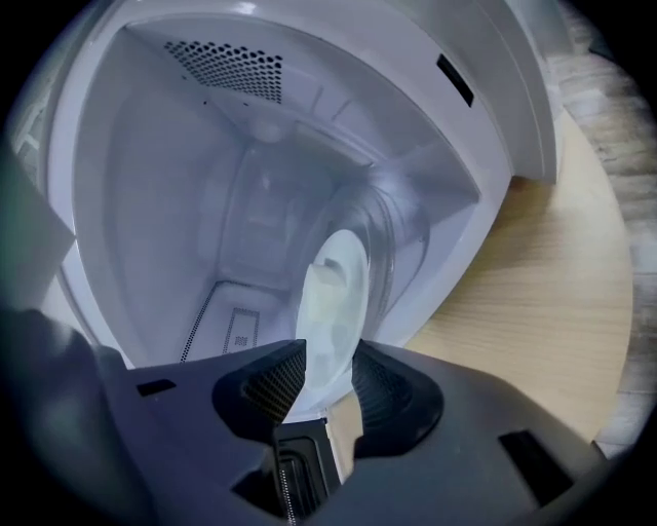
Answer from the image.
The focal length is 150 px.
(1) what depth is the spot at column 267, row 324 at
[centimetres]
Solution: 28
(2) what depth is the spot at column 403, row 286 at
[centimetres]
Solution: 10
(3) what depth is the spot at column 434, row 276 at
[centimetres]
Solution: 9
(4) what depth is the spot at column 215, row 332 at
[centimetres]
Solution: 21
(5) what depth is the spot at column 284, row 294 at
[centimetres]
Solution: 34
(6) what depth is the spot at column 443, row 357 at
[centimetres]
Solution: 10
